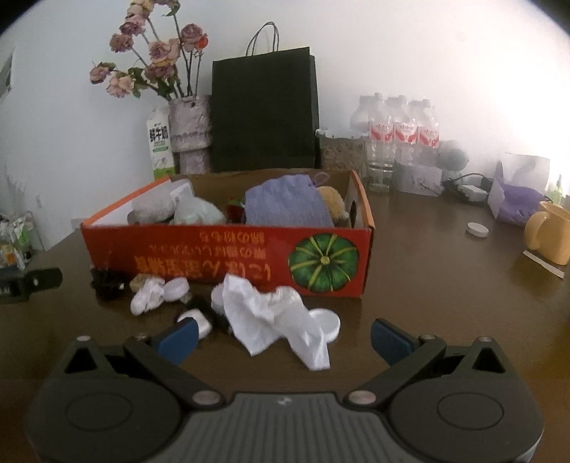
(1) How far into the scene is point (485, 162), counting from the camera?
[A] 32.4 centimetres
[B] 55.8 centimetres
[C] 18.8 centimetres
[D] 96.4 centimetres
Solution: [B] 55.8 centimetres
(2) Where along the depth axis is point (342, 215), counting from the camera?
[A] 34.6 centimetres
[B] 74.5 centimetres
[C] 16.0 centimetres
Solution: [A] 34.6 centimetres
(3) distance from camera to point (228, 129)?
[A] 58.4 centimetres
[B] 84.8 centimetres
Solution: [A] 58.4 centimetres
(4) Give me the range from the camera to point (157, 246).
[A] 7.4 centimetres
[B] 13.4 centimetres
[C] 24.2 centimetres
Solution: [C] 24.2 centimetres
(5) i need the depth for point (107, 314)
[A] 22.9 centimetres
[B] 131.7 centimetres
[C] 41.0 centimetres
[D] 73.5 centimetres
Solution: [A] 22.9 centimetres
